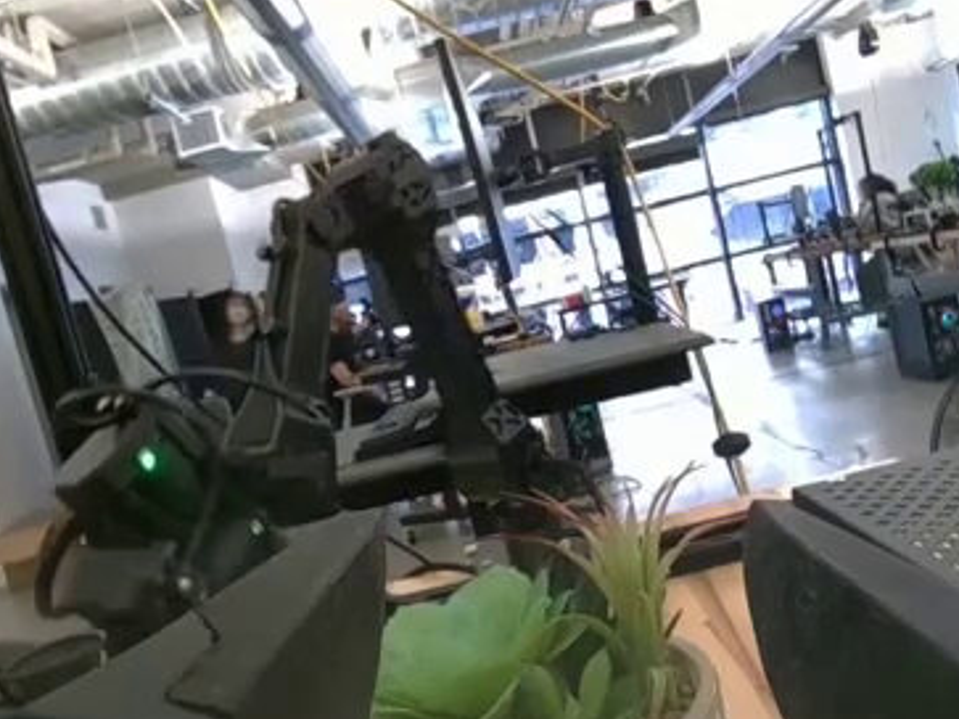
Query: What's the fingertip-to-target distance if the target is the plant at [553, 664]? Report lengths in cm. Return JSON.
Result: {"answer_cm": 21.9}
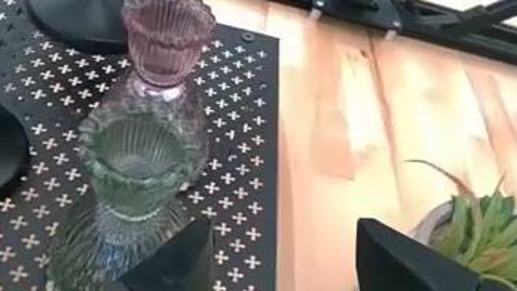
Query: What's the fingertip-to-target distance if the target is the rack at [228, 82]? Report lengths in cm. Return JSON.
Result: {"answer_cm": 21.6}
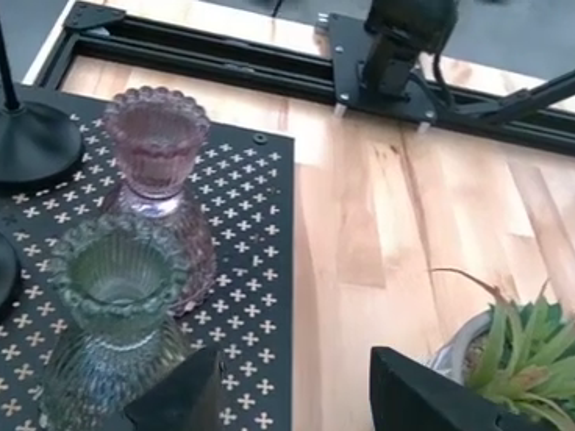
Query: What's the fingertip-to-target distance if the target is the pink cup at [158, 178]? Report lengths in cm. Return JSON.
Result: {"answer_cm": 11.1}
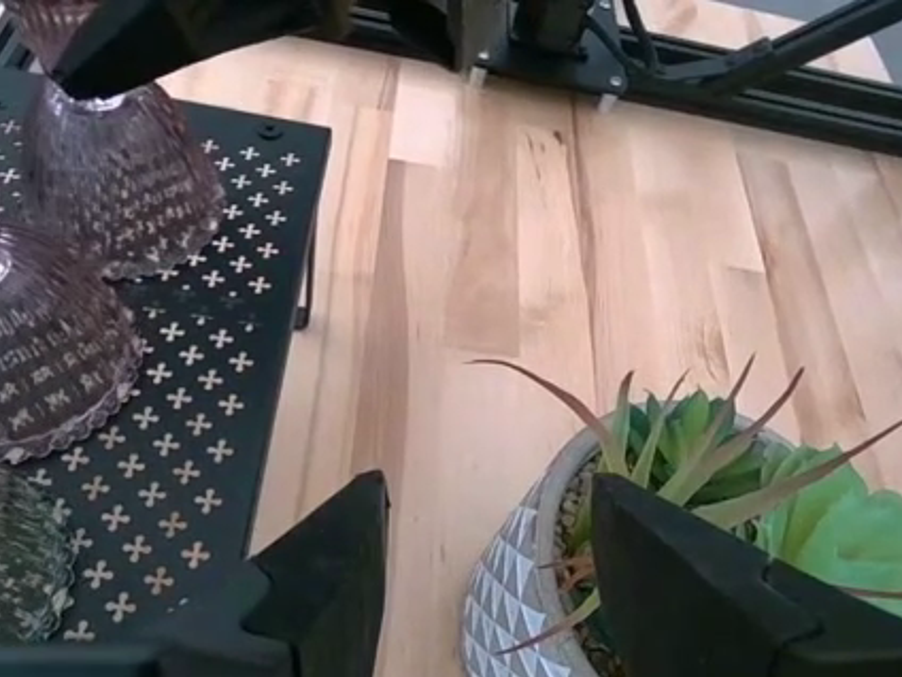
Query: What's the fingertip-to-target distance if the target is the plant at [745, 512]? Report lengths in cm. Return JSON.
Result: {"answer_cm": 12.1}
